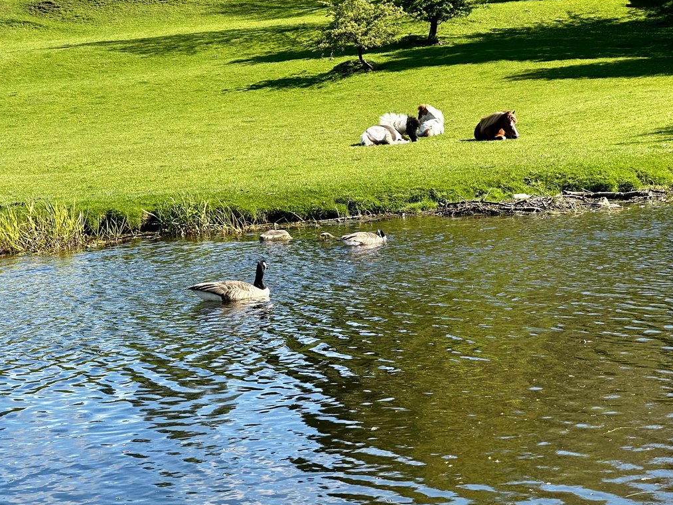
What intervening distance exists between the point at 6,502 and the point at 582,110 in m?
37.0

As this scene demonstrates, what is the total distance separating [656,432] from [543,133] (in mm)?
29319

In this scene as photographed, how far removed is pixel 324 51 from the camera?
6425cm

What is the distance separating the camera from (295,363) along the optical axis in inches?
557

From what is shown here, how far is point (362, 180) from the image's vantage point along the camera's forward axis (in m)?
30.7

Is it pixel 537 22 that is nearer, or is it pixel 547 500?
pixel 547 500

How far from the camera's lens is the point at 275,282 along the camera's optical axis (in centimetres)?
2058

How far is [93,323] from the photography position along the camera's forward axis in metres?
17.7

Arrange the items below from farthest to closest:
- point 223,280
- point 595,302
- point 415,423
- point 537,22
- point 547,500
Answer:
point 537,22
point 223,280
point 595,302
point 415,423
point 547,500

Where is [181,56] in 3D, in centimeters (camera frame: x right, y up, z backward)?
(-1152, 1453, -6661)

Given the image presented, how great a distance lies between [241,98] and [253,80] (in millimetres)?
4449

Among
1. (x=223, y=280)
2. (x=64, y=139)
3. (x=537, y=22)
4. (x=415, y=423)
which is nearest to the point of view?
(x=415, y=423)

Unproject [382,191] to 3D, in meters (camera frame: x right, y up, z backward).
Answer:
(1.54, 2.05, -29.72)

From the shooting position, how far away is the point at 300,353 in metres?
14.7

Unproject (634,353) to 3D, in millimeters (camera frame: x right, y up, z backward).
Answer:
(4419, -1503, -13140)

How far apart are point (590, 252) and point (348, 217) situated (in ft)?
32.9

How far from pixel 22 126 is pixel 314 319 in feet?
133

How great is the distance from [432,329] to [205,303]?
5.58m

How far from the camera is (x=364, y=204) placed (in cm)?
2916

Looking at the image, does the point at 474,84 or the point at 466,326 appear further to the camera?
the point at 474,84

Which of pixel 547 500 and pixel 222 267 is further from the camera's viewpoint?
pixel 222 267

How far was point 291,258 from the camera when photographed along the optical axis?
23.1 m

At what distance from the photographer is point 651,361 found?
502 inches
